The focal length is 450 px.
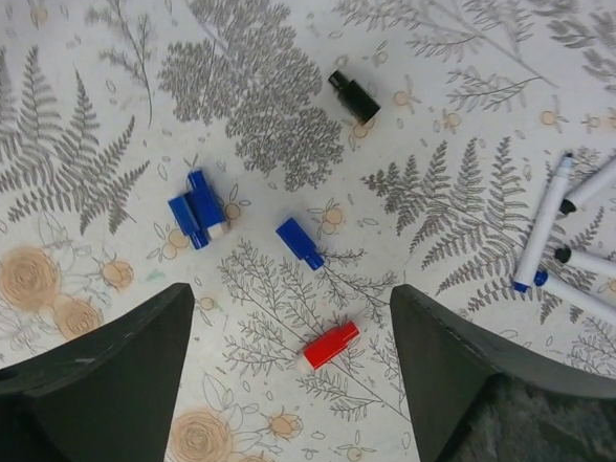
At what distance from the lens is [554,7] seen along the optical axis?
0.882 ft

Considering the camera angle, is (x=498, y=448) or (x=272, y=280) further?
(x=272, y=280)

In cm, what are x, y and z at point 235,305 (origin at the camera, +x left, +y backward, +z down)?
(4.5, -27.6, 4.6)

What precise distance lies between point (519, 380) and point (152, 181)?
0.24m

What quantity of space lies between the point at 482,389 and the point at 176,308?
83 millimetres

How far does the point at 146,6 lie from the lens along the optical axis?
26.5cm

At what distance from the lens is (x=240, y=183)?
0.891 feet

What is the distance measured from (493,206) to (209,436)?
22.5 cm

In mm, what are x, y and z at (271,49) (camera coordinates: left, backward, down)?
(22, -267, -107)

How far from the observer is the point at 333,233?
0.27 meters

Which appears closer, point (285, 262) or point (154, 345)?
point (154, 345)

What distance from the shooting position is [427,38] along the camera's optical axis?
26.9 cm

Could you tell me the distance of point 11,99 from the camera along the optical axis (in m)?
0.27

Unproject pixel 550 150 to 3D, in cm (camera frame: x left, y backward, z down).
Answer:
(-14.4, -27.3, -4.8)

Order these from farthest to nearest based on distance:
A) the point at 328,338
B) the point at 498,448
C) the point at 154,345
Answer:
the point at 328,338, the point at 154,345, the point at 498,448

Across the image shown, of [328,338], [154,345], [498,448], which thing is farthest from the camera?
[328,338]

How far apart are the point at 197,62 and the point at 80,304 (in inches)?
6.45

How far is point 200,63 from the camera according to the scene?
267 mm

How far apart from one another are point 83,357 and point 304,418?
8.80 inches

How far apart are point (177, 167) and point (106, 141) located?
46mm

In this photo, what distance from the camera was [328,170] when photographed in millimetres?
272

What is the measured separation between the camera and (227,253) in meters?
0.27

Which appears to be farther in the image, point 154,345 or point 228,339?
point 228,339
